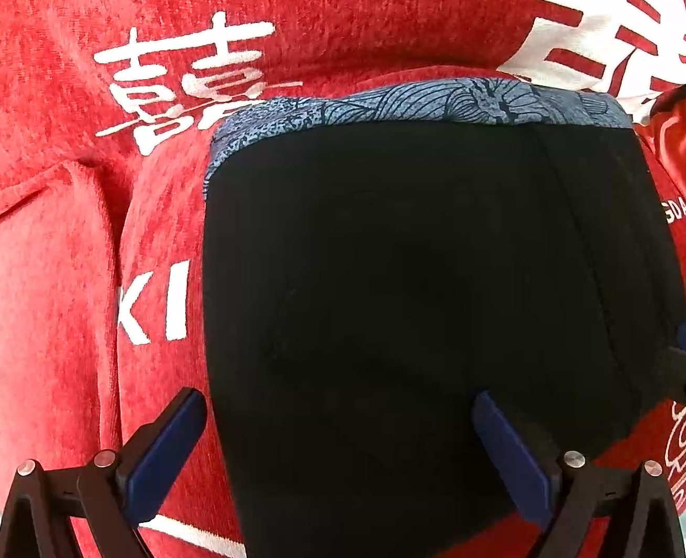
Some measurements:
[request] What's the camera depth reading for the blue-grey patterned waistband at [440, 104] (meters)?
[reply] 0.124
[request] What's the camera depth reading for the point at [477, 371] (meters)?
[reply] 0.097
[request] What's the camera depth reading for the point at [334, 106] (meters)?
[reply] 0.115
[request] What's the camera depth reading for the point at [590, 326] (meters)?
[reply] 0.099
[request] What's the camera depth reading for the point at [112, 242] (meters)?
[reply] 0.213
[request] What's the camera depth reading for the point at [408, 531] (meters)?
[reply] 0.081
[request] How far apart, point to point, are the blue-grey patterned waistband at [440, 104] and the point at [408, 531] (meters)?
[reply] 0.167
